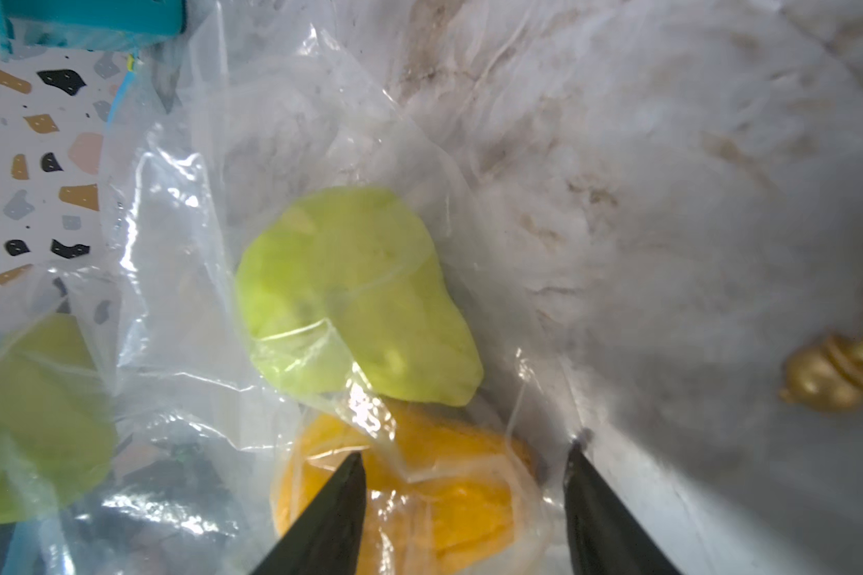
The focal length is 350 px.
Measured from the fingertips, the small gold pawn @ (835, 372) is 0.084 meters away.
